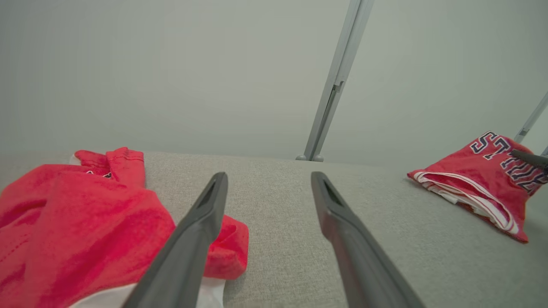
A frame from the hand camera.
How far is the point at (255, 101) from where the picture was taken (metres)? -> 0.616 metres.
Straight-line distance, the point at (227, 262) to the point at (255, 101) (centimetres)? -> 52.7 centimetres.
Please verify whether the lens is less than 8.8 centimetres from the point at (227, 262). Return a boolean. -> False
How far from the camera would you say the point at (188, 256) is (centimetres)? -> 6.4 centimetres.
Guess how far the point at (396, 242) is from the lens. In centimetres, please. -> 24.2 centimetres.
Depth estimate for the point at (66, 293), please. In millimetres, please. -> 105 millimetres.
